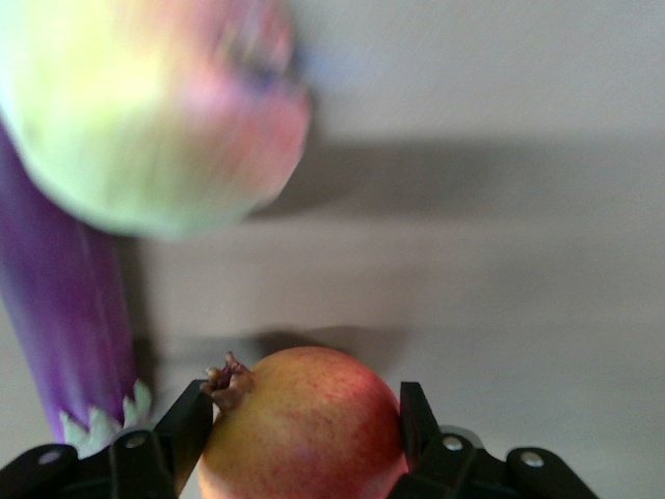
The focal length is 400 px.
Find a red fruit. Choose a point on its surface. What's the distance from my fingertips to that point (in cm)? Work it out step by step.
Where the fingertips would meet: pixel (308, 397), depth ≈ 16.4 cm
Red fruit: pixel (306, 428), depth ≈ 12.8 cm
Ahead = object depth - fingertip depth = 12.8 - 16.4 = -3.6 cm
Right of the fingertips ≈ 0.2 cm
Down from the fingertips ≈ -0.3 cm
Total distance = √(ahead² + right² + down²) = √((-3.6)² + 0.2² + (-0.3)²) = 3.6 cm
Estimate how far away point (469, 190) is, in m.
0.15
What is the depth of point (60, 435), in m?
0.17
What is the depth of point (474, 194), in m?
0.16
